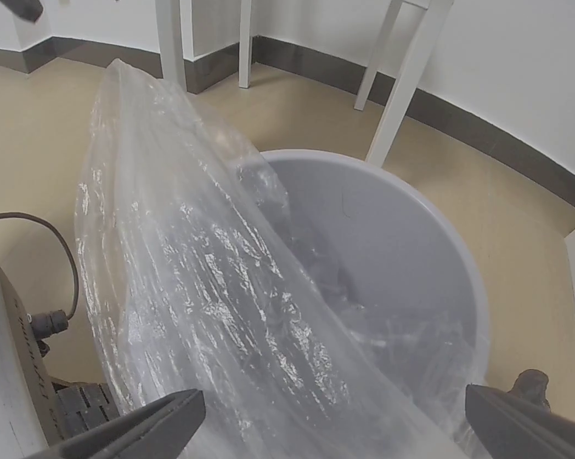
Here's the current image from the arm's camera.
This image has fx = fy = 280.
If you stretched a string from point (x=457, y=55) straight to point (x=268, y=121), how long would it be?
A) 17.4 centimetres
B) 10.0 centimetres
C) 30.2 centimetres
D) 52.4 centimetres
D
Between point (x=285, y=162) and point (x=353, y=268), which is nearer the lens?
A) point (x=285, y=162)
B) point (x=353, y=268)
A
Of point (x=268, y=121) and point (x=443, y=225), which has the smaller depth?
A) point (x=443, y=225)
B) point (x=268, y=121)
A
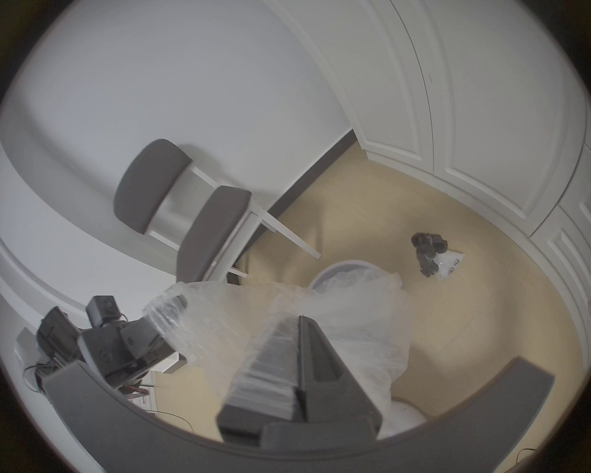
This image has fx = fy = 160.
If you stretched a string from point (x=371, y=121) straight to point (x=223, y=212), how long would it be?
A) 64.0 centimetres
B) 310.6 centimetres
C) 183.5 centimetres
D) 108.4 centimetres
A
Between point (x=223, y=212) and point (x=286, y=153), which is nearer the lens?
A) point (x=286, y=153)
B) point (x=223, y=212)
B
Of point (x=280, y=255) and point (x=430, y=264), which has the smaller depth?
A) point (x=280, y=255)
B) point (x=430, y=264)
B
